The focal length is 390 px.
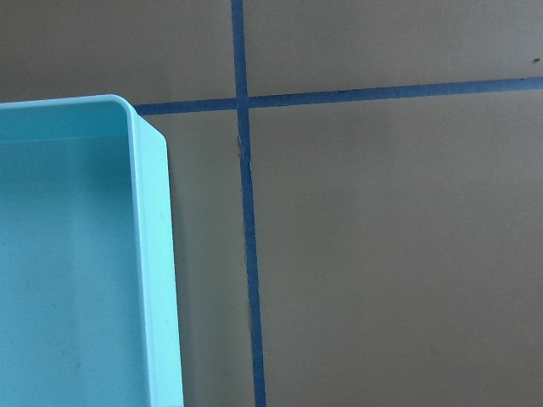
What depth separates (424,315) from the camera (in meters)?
0.355

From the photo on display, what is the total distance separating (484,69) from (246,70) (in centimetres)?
21.1

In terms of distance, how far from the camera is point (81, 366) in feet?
1.175

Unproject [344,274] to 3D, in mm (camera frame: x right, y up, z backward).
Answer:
(65, -66, -356)

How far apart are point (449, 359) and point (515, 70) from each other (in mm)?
265

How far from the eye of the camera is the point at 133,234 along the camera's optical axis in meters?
0.354

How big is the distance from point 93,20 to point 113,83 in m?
0.060

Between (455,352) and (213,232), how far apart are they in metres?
0.245

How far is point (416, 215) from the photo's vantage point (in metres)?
0.352

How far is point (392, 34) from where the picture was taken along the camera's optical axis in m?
0.347

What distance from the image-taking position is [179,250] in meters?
0.361

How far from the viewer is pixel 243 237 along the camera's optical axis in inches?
14.11

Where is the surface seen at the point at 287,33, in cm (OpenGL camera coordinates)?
(1.3, 15.1, -35.0)

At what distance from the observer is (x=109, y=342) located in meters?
0.356

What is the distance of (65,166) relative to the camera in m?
0.354

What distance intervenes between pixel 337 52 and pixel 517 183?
19.8 cm

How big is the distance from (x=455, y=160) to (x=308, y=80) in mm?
149

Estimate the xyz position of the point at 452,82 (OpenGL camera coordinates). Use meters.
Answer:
(0.159, 0.106, -0.347)
